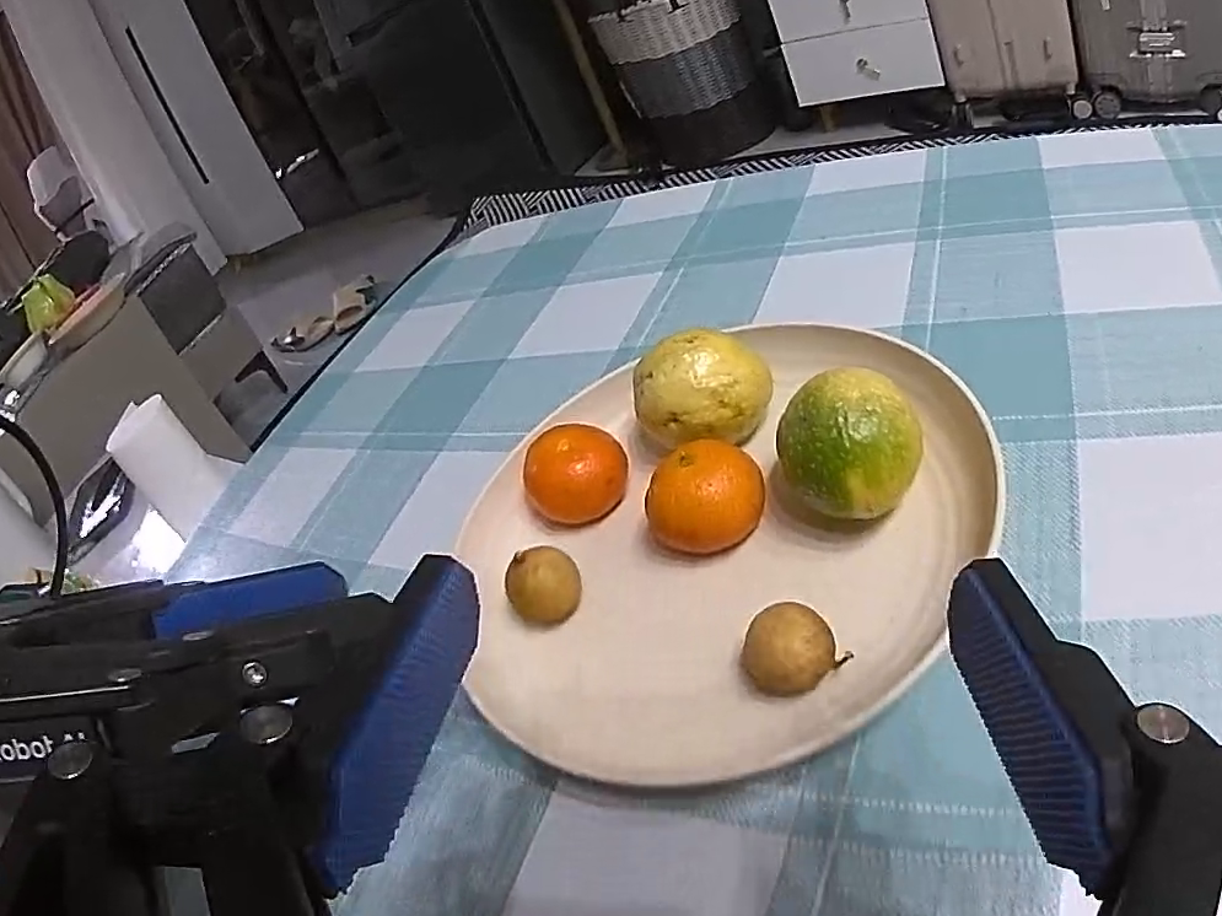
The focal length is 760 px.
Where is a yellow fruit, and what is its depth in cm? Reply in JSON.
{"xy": [701, 381], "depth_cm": 27.4}
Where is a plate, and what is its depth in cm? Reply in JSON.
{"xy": [640, 698], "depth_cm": 22.3}
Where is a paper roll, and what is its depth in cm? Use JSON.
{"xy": [162, 459], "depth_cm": 52.0}
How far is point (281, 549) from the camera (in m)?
0.36
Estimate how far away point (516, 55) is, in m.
1.81
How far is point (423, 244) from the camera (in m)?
2.11
